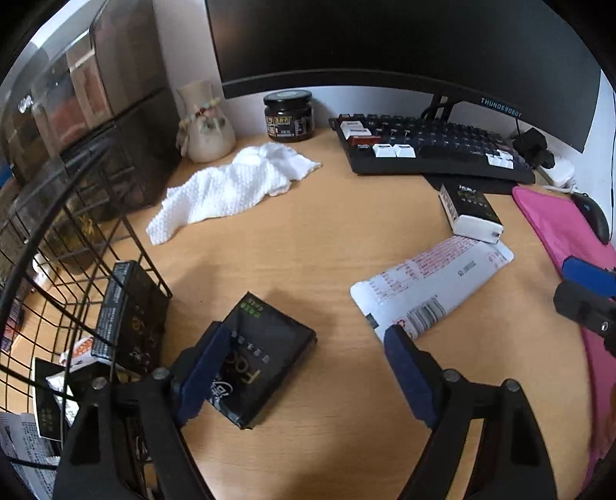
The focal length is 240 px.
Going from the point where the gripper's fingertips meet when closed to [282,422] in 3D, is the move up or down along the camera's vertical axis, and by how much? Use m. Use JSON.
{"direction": "down", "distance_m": 0.052}

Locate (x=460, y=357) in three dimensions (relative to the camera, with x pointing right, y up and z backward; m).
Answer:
(0.097, -0.059, -0.116)

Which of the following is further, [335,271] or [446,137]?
[446,137]

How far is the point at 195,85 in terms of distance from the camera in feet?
0.67

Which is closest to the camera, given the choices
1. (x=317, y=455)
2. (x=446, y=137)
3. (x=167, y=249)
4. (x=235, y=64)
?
(x=317, y=455)

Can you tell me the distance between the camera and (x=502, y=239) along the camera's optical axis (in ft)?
0.56

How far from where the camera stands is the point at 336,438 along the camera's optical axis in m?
0.10

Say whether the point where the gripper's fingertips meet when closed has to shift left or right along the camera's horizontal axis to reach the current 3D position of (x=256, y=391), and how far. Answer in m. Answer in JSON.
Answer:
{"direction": "left", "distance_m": 0.023}

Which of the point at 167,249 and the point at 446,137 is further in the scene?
the point at 446,137

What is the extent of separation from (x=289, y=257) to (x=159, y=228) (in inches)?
4.89

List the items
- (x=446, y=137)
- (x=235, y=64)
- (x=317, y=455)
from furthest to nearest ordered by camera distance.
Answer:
1. (x=446, y=137)
2. (x=235, y=64)
3. (x=317, y=455)

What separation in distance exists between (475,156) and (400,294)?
232 millimetres

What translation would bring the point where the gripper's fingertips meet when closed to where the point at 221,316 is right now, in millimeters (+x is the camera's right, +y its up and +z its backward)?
(-55, -1, -17)

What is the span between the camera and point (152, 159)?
0.732 feet

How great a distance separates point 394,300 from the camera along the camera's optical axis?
0.13 m

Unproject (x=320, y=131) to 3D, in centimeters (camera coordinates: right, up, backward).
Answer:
(2.2, 19.2, -31.1)

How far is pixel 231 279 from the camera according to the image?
16.5cm

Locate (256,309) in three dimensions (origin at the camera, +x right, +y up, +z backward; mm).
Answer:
(-26, -26, -125)

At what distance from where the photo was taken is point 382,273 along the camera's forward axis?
0.479ft

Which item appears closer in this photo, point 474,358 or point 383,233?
point 474,358

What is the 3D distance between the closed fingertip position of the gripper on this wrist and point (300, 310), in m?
0.02

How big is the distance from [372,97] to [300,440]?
392mm

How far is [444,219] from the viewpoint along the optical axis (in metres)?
0.19

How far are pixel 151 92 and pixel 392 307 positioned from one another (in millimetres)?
346

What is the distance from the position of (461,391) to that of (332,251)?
13.1 cm

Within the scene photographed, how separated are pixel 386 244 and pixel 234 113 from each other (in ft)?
0.93

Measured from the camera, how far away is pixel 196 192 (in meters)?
0.20
